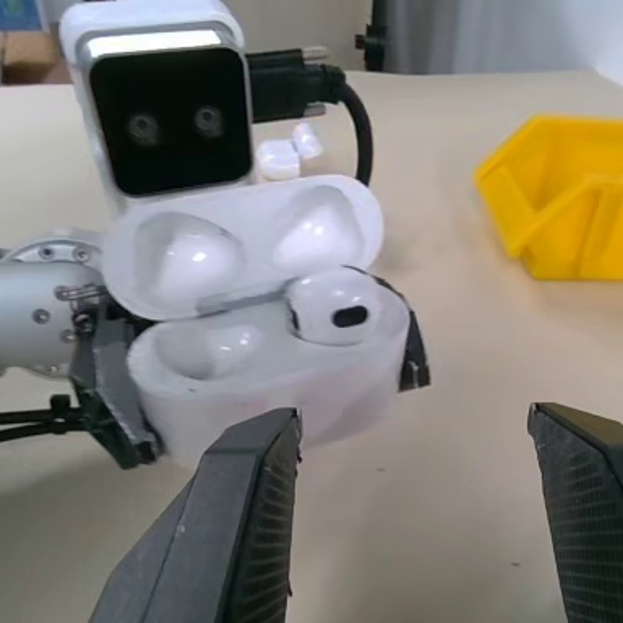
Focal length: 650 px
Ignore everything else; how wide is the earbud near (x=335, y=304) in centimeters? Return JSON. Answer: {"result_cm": 2.0}
